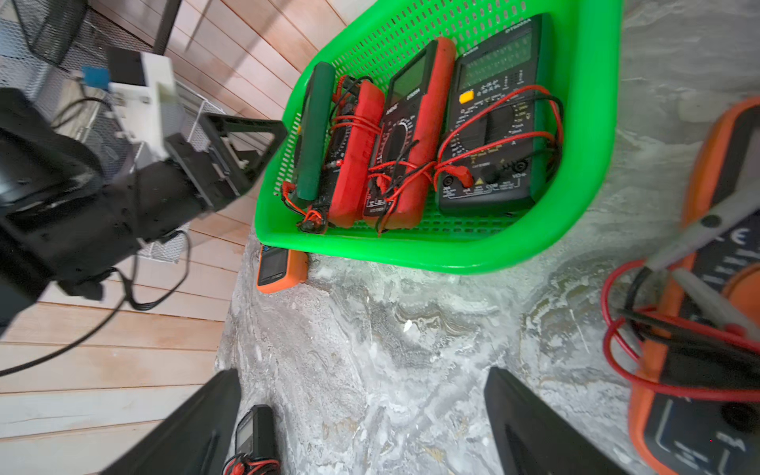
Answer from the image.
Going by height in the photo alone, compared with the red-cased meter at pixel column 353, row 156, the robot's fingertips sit lower.
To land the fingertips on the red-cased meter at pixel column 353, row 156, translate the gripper 1.6 centimeters left, 2.4 centimeters up and 25.8 centimeters forward.
